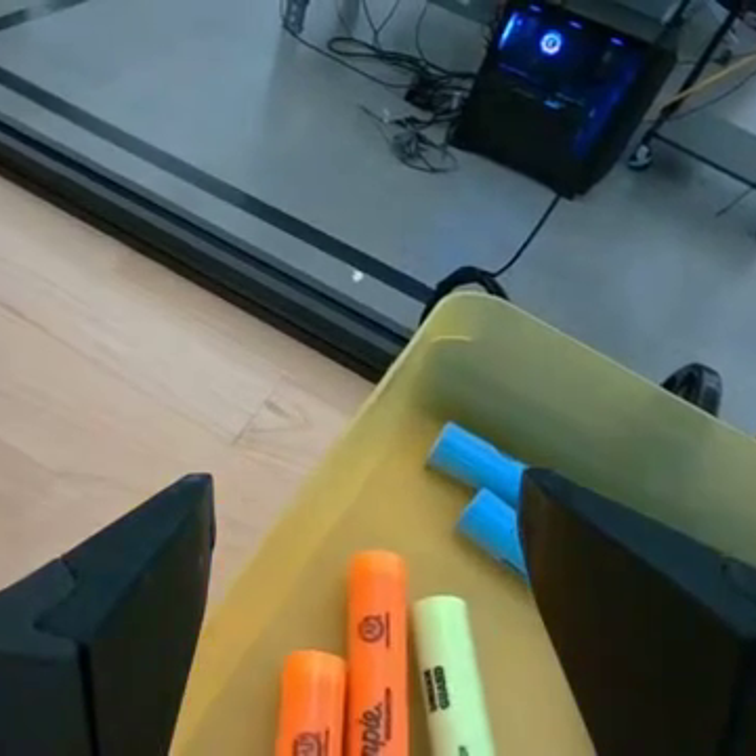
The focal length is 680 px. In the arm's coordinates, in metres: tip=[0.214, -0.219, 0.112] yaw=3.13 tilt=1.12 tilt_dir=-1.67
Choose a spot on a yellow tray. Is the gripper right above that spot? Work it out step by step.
Yellow tray: pixel (610, 421)
Spot straight below the gripper: (260, 717)
Gap right in the picture ≈ 0.116 m
Gap up in the picture ≈ 0.093 m
Picture right, in the arm's axes = (cos(yaw), sin(yaw)) = (cos(3.13), sin(3.13)) = (-1.000, 0.012)
Picture up, in the arm's axes = (-sin(yaw), cos(yaw)) = (-0.012, -1.000)
Move = gap right · picture right + gap up · picture up = 0.116 · (-1.000, 0.012) + 0.093 · (-0.012, -1.000) = (-0.117, -0.092) m
Goal = tip + move = (0.214, -0.219) + (-0.117, -0.092) = (0.097, -0.311) m
Distance to move = √((-0.117)² + (-0.092)²) = 0.149 m
Lined up (within 0.02 m)? 0.149 ≥ 0.02, so no
